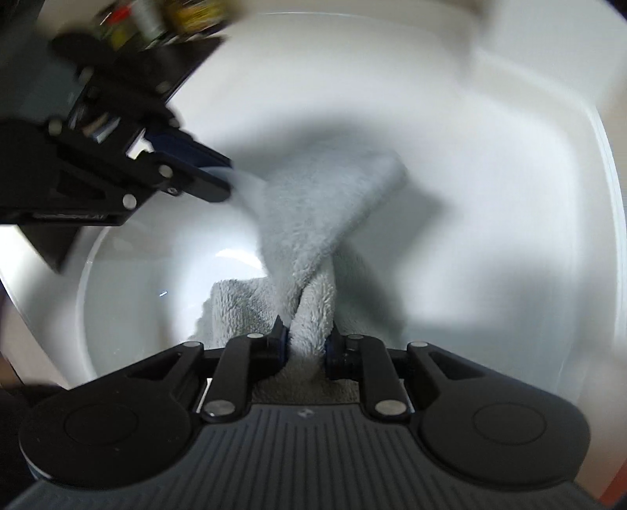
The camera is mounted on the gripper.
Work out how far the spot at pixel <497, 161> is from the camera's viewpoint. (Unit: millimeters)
About 225 mm from the camera.
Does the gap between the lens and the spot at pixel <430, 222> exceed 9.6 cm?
yes
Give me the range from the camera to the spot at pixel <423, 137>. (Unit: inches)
I'd estimate 9.6 in.
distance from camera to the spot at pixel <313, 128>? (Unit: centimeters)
26.4 cm from the camera.
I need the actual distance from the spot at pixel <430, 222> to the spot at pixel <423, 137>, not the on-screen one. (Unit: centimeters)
Around 9.1 cm.
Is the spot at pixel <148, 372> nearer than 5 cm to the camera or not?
no
